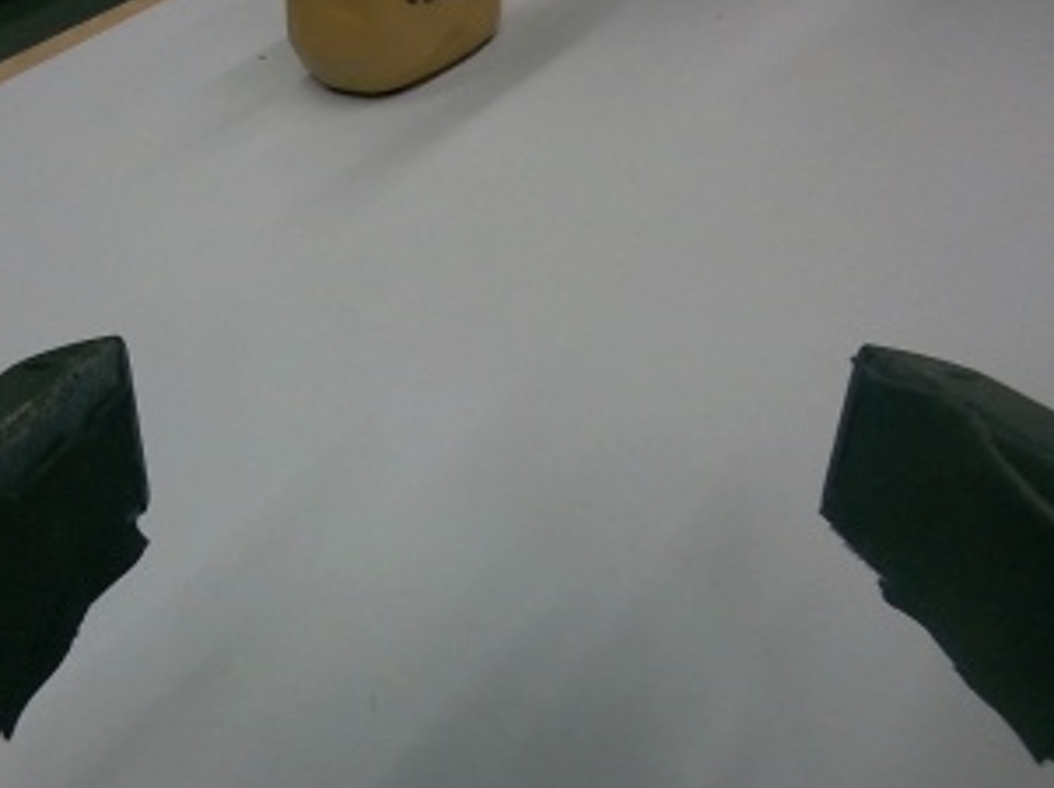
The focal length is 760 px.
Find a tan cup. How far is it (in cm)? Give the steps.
Location: (383, 36)
Edges: (292, 40), (488, 40)
Size in the image = 488 − 292 = 196 px
Actual size ≈ 7.5 cm
Depth = focal length × actual size / size in the image = 760 × 7.5 / 196 = 29.1 cm
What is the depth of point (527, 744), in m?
0.122
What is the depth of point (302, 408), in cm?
18.4
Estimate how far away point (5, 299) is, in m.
0.239
